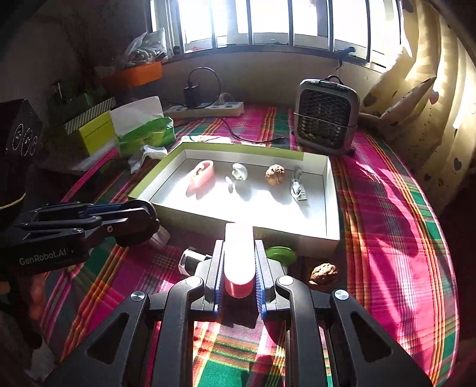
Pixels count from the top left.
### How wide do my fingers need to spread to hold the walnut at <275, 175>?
~29 mm

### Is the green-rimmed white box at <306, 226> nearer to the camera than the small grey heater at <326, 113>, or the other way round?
the green-rimmed white box

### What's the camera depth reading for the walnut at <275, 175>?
~234 mm

